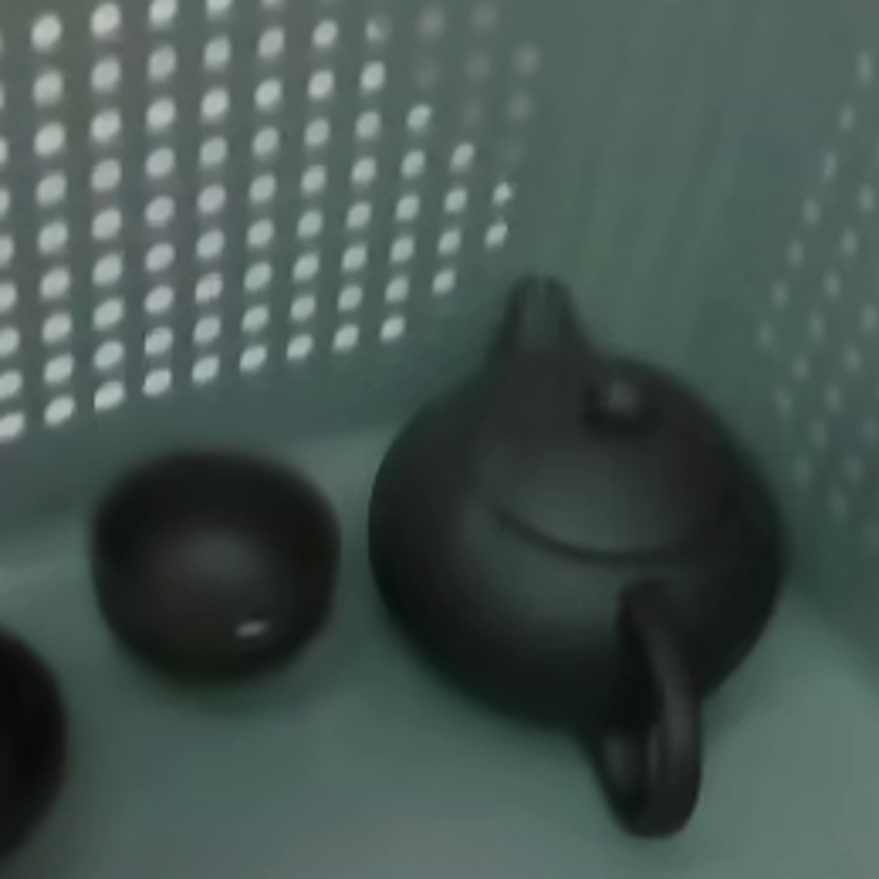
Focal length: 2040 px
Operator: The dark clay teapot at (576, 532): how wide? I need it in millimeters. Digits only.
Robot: 80
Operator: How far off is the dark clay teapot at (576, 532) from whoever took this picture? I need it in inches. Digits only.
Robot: 15.3
